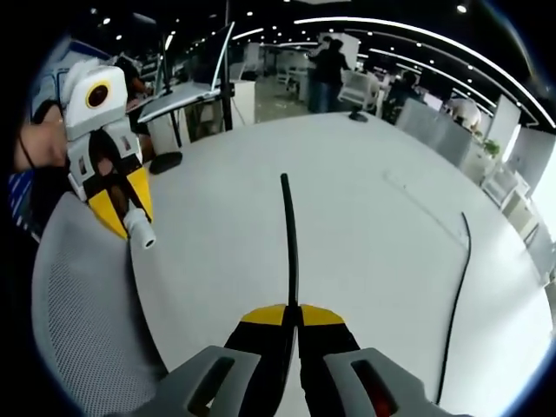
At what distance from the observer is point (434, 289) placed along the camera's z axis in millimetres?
223

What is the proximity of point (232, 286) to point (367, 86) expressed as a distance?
3031mm

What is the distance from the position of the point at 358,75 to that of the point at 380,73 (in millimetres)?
861

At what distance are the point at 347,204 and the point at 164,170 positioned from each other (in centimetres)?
44.5

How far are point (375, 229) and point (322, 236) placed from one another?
0.11 meters

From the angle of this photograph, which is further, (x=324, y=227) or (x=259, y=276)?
(x=324, y=227)

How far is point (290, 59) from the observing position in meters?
3.25

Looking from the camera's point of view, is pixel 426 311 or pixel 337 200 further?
pixel 337 200

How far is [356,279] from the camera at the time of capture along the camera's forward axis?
242 mm

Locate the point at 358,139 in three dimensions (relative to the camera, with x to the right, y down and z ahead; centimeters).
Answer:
(25.9, -27.5, 58.4)

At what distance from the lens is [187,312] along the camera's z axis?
0.630ft

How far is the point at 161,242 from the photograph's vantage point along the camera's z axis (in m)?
0.26

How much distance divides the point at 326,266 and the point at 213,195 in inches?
9.64

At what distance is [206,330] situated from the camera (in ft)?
0.59

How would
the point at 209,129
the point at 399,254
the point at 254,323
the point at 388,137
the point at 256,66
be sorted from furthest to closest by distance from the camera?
the point at 256,66, the point at 209,129, the point at 388,137, the point at 399,254, the point at 254,323

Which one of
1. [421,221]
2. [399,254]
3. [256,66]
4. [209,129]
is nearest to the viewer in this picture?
[399,254]

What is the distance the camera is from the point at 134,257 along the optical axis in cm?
23.0

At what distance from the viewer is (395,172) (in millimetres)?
458

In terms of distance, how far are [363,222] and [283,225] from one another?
0.15 metres

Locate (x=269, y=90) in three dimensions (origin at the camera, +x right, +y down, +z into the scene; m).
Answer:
(-0.413, -3.140, 3.824)

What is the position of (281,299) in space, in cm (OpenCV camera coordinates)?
(-0.6, 10.7, 22.0)

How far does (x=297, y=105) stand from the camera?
334.2cm

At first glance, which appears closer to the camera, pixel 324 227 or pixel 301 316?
pixel 301 316
